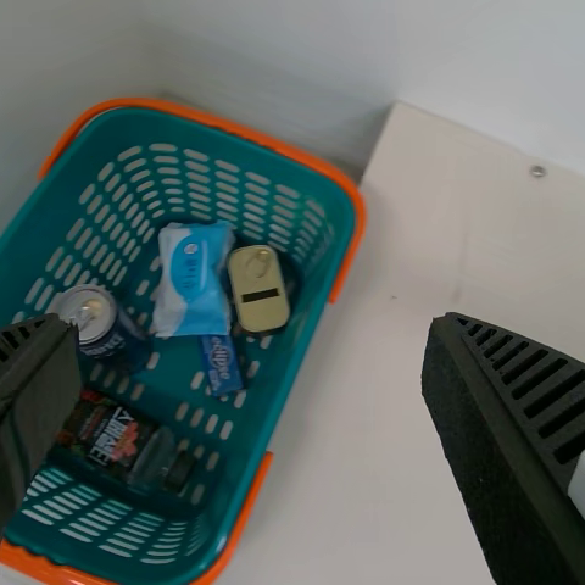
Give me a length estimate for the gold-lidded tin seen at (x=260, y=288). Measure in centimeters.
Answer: 10.3 cm
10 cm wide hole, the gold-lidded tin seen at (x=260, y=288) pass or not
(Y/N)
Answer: Y
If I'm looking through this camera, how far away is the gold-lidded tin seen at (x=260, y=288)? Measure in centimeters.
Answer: 54.0 cm
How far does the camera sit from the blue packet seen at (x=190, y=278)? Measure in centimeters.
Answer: 52.7 cm
